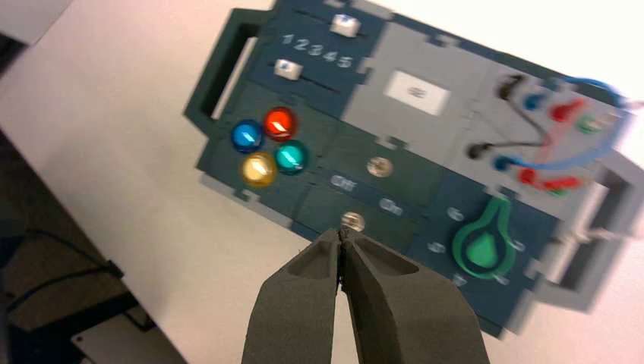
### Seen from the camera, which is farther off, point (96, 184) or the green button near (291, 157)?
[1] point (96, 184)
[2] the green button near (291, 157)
[1]

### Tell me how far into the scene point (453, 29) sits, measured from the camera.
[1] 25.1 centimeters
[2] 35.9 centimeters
[2]

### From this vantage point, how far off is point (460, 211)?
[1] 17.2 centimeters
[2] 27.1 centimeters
[2]

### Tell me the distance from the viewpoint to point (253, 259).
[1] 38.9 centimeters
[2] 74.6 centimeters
[1]

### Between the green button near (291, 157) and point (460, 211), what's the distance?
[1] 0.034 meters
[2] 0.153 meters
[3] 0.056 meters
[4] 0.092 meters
[2]

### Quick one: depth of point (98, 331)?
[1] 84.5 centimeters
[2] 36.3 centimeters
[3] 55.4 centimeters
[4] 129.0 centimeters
[3]

